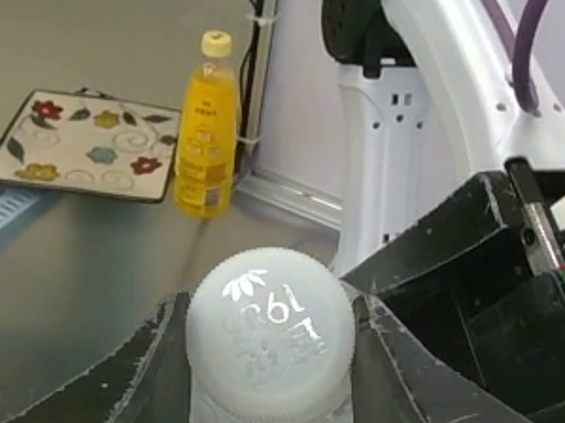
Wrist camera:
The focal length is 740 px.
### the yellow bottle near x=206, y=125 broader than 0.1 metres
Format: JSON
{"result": false}

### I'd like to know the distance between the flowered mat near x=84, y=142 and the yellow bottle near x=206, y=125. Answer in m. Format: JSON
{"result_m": 0.217}

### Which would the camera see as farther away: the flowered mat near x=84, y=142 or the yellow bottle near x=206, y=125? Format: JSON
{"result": "flowered mat"}

